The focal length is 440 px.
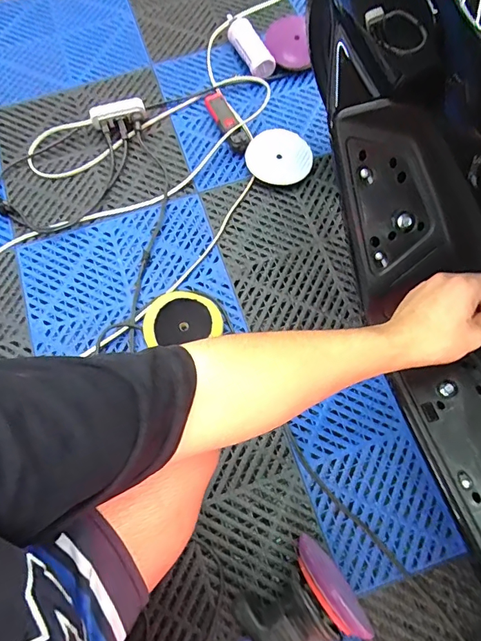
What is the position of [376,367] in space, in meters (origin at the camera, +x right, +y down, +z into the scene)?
(0.127, 0.043, 0.412)

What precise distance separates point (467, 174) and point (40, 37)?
1226 millimetres

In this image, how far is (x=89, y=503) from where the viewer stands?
0.966 feet

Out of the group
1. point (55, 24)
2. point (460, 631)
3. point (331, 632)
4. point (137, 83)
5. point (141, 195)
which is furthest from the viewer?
point (55, 24)

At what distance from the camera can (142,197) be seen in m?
0.975

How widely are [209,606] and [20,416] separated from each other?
0.598m

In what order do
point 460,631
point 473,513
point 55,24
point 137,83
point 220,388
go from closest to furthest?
point 220,388, point 473,513, point 460,631, point 137,83, point 55,24

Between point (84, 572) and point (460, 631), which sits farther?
point (460, 631)

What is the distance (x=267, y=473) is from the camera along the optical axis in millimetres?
756

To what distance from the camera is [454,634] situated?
663 millimetres

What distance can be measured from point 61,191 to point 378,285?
0.771 metres

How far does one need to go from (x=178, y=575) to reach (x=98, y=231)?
0.672 m

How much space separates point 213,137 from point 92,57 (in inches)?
17.26

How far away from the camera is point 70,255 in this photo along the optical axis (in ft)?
3.064

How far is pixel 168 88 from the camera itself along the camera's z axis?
1072mm

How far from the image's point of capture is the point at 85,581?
0.362 metres

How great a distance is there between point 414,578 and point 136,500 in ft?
1.764

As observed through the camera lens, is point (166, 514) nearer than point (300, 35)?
Yes

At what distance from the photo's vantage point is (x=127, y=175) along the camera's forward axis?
99.8 cm

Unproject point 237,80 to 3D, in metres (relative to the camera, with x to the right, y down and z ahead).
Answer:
(-0.007, -0.569, 1.051)

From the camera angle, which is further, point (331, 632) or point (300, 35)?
point (300, 35)

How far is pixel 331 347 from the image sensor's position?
39.7 cm

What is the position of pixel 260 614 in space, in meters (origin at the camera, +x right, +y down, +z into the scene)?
(0.028, 0.423, 0.637)
